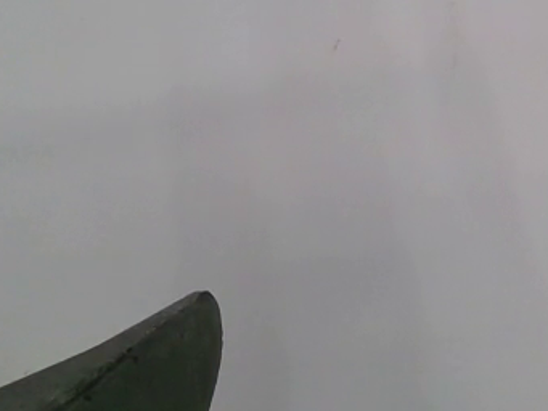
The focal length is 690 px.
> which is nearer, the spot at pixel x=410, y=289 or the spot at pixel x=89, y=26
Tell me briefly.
It looks like the spot at pixel x=410, y=289 is nearer.
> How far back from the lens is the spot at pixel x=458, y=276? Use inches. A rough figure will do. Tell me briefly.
Its depth is about 11 inches.
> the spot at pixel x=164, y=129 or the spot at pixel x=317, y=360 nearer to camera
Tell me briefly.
The spot at pixel x=317, y=360.
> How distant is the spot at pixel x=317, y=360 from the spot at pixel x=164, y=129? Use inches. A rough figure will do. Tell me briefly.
6 inches
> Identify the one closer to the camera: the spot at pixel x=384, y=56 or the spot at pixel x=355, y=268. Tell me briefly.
The closer one is the spot at pixel x=355, y=268.
